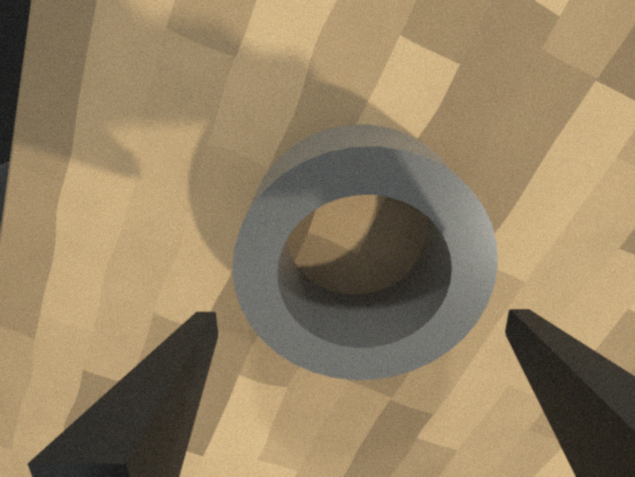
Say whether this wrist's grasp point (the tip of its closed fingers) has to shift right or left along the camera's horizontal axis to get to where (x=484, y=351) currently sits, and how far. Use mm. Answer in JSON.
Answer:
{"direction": "right", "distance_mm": 85}

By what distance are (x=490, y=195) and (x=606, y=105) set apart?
6.5 centimetres

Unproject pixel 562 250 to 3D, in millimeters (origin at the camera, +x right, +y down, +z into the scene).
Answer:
(132, 7, 240)

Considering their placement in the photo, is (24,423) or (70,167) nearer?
(70,167)

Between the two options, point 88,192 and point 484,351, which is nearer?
point 88,192

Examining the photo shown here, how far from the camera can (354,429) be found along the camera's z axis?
296mm

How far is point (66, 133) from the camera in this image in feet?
0.715

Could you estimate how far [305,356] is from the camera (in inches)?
8.34

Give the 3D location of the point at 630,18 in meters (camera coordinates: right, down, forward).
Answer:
(0.137, -0.096, 0.194)

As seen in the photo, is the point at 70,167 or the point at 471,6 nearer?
the point at 471,6

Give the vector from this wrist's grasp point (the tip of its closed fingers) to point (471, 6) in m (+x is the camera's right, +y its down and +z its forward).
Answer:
(0.051, -0.131, 0.033)

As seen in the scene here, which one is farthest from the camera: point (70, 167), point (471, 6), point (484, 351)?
point (484, 351)

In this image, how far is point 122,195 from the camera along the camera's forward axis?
0.231 metres

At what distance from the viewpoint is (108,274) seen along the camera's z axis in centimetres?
25.0

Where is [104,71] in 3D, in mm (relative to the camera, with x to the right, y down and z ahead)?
(-99, -78, 206)

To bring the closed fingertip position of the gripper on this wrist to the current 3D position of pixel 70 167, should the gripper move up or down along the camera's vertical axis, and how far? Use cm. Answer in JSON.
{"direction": "up", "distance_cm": 6.6}

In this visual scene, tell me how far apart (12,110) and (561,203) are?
0.879 m

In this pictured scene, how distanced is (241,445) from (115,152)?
8.20 inches

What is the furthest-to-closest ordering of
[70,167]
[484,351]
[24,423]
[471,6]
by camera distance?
[24,423]
[484,351]
[70,167]
[471,6]

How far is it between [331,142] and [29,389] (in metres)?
0.256

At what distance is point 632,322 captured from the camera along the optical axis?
0.258 metres

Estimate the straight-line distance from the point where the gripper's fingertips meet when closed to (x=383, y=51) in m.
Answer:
0.122

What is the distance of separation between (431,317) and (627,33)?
153 millimetres

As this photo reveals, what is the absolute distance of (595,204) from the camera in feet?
0.751

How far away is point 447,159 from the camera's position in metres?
0.220

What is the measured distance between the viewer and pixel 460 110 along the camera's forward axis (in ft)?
0.691
